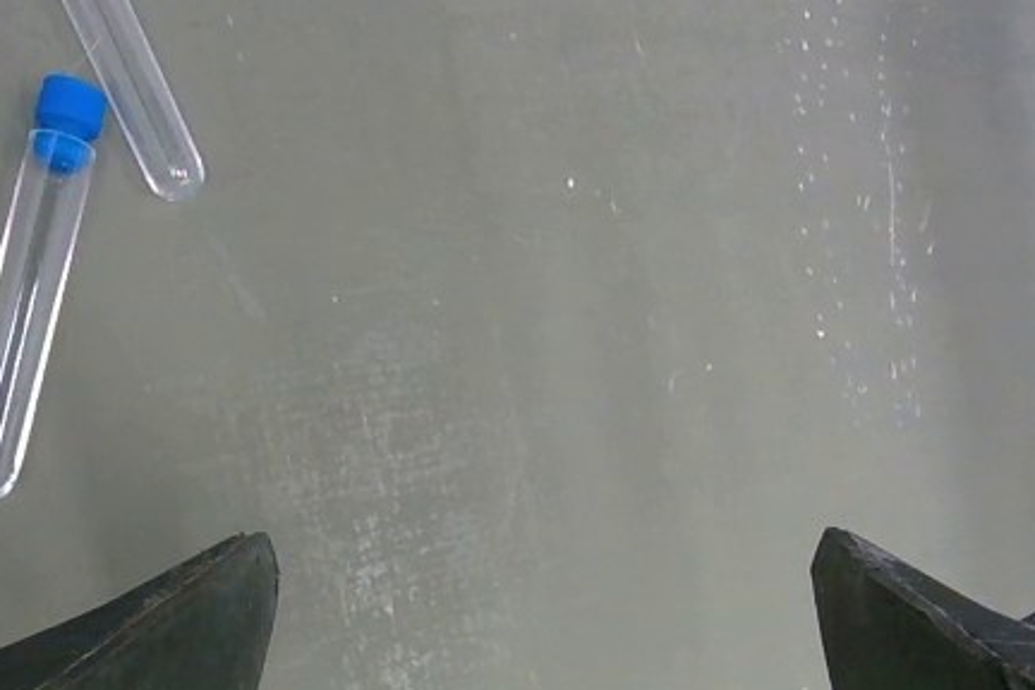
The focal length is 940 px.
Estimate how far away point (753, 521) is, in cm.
30.5
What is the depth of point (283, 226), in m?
0.225
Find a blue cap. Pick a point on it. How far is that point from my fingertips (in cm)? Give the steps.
Where the fingertips would meet: pixel (540, 558), depth ≈ 14.9 cm
Blue cap: pixel (73, 106), depth ≈ 19.1 cm
Ahead = object depth - fingertip depth = 19.1 - 14.9 = 4.2 cm
Right of the fingertips ≈ -9.6 cm
Down from the fingertips ≈ -8.7 cm
Total distance = √(ahead² + right² + down²) = √(4.2² + (-9.6)² + (-8.7)²) = 13.6 cm
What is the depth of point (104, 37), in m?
0.204
